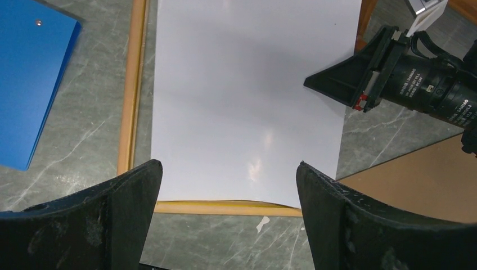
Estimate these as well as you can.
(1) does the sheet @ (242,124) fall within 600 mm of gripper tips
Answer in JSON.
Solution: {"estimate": true}
